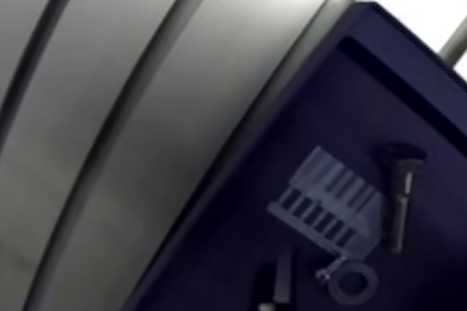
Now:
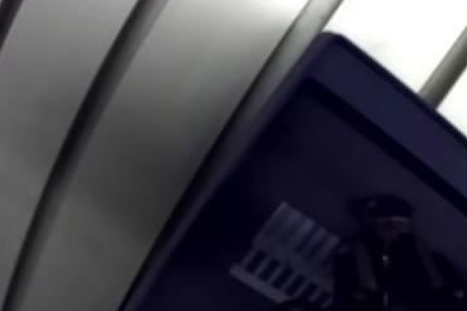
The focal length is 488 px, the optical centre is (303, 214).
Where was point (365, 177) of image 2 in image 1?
[388, 127]
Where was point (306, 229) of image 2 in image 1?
[336, 171]
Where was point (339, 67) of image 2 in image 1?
[373, 29]
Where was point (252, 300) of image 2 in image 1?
[285, 235]
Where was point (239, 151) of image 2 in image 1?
[286, 96]
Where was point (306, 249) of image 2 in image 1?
[336, 189]
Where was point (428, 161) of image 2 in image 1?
[444, 111]
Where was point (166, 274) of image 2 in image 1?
[209, 210]
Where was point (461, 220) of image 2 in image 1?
out of view
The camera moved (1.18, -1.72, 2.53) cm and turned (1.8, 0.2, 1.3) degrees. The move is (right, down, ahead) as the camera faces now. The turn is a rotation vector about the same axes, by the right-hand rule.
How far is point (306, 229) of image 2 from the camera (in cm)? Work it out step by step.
In image 1: (336, 171)
Lens distortion: small
With the camera's turn undone = (336, 171) rotated by (-1.8, -0.2, -1.3) degrees = (333, 186)
Shift in y = 186 - 229 = -43 px
Pixels from centre = 186 - 214 = -28 px
Depth = (focal length * move down - pixels from centre * move ahead) / shift = (488 * (-1.72) - (-28) * 2.53) / (-43) = (-839.36 - (-70.84)) / (-43) = -768.52 / (-43) = 17.9 cm
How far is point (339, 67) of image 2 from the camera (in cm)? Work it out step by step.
In image 1: (373, 29)
Lens distortion: too large to triangulate
Estimated depth ~ 13.2 cm
